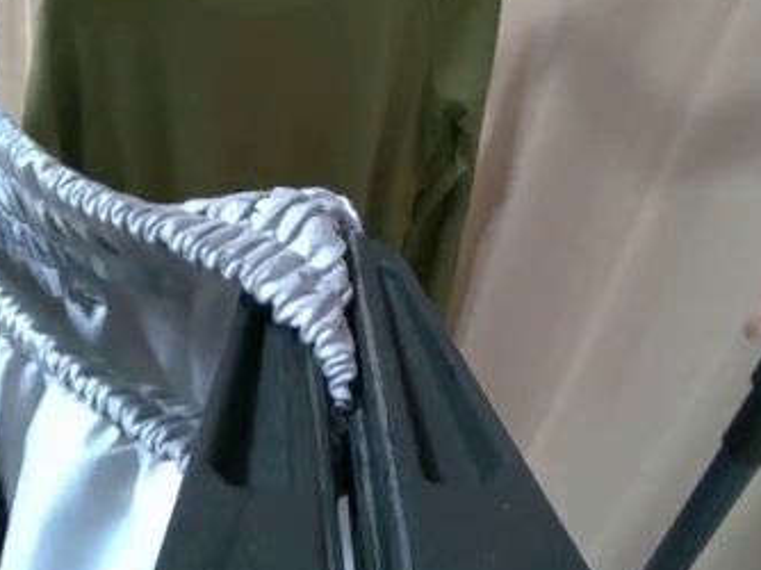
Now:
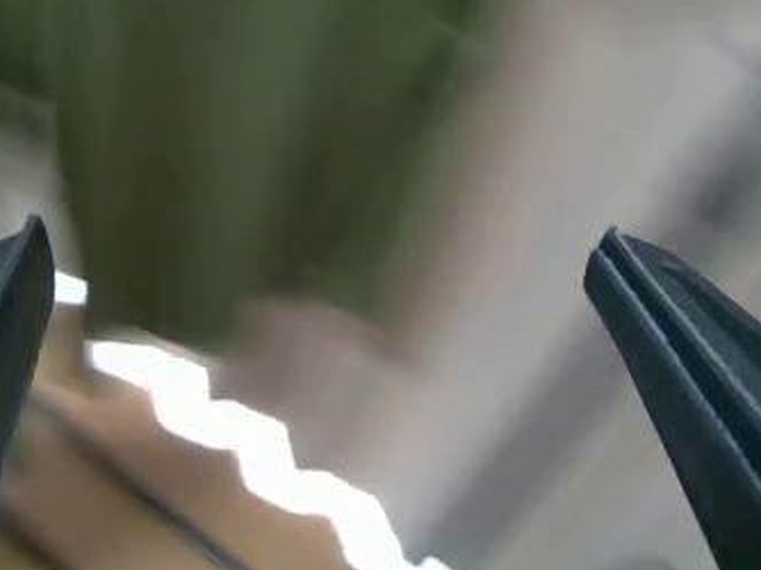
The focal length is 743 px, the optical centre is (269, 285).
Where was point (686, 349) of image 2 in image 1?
on the gripper
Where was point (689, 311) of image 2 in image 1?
on the gripper
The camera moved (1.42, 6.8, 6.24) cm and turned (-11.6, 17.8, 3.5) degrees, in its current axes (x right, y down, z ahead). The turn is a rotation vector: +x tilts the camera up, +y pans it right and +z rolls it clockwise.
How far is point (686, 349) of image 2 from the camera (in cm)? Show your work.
In image 1: it moves with the camera, so can't triangulate
Estimated depth ≈ 14.5 cm
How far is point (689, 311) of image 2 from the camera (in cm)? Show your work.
In image 1: it moves with the camera, so can't triangulate
Estimated depth ≈ 15.6 cm
